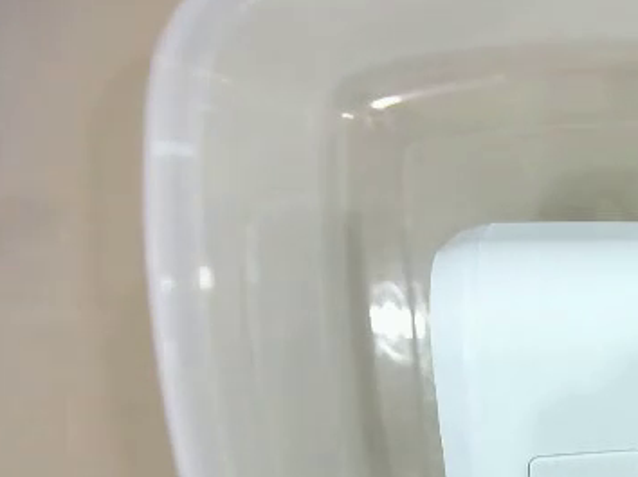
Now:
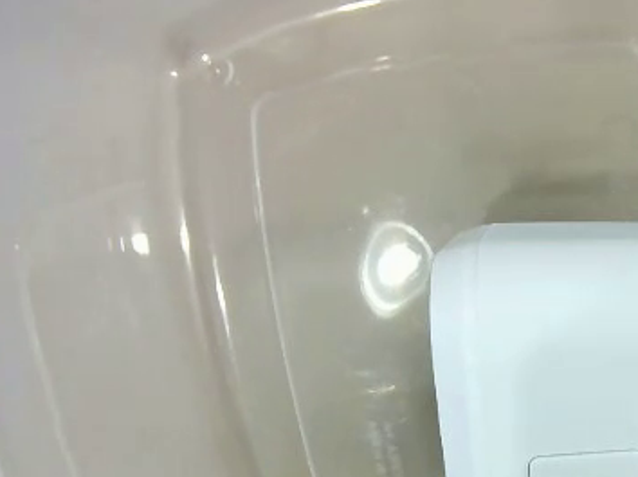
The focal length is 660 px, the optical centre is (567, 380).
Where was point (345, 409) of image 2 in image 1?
hidden
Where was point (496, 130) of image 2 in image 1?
[589, 183]
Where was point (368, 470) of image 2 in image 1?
hidden
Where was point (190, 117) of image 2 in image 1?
[351, 154]
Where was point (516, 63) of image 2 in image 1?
[605, 135]
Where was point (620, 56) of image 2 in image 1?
out of view
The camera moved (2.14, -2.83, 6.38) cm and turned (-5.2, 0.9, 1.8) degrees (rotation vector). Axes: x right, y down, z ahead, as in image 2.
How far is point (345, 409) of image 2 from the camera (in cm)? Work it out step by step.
Match in image 1: hidden, so can't triangulate
Estimated depth ≈ 19.5 cm
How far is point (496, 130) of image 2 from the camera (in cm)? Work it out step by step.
Match in image 1: (589, 183)
Lens distortion: too large to triangulate
Estimated depth ≈ 17.0 cm
